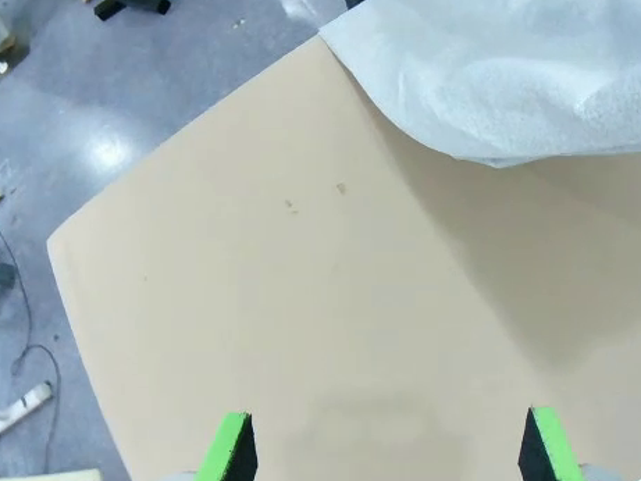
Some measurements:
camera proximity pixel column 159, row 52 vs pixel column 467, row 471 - pixel column 467, row 471
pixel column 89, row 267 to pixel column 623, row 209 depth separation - 0.164 m
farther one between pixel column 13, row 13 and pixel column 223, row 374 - pixel column 13, row 13
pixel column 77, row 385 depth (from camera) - 1.579 m
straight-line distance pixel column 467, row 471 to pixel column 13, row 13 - 3.137 m
